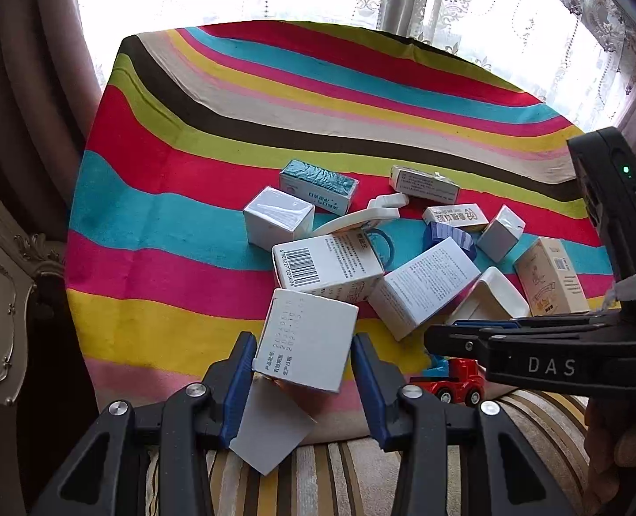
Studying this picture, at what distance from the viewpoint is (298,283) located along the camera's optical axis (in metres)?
0.164

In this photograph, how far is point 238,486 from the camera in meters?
0.108

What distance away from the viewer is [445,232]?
0.750ft

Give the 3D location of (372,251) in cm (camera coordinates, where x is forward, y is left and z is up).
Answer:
(18.5, -3.8, 0.4)

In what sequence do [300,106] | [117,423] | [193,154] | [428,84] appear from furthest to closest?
[428,84] → [300,106] → [193,154] → [117,423]

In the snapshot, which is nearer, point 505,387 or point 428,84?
point 505,387

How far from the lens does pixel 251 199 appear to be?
252 mm

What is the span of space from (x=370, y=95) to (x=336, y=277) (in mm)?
428

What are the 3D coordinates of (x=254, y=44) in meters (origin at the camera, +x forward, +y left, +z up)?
(0.376, 0.108, 0.394)

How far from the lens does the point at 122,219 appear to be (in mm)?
179

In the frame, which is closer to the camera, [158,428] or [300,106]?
[158,428]

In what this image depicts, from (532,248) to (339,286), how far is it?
218 millimetres

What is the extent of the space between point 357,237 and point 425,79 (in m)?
0.514

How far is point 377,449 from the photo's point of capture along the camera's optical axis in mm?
138

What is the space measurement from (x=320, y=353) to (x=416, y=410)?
1.91 inches

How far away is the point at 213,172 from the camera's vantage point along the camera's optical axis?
25.2 cm

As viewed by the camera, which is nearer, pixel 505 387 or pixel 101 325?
pixel 101 325

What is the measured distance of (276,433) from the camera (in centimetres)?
11.2

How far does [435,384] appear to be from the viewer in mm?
146

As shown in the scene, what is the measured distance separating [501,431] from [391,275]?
132 millimetres

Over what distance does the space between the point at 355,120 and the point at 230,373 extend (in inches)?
15.77

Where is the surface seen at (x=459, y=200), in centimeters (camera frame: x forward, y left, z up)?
(29.9, -17.6, 7.1)

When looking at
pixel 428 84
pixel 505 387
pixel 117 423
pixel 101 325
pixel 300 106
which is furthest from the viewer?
pixel 428 84
